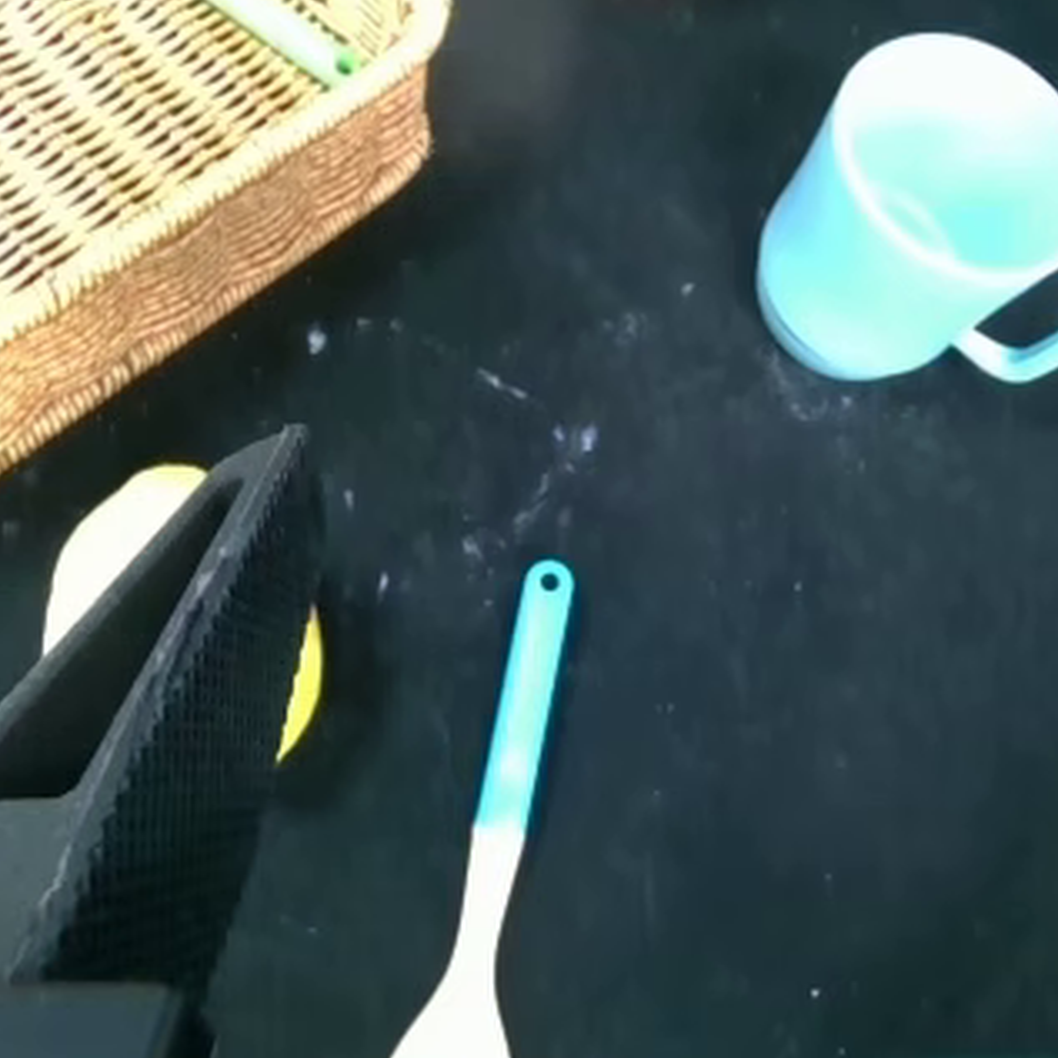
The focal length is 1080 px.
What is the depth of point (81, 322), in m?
0.279
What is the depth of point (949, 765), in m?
0.347
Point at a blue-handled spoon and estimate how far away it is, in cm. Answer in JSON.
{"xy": [458, 1036], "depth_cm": 29.1}
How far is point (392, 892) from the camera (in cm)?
30.0
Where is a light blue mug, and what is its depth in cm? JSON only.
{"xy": [939, 201], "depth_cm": 35.0}
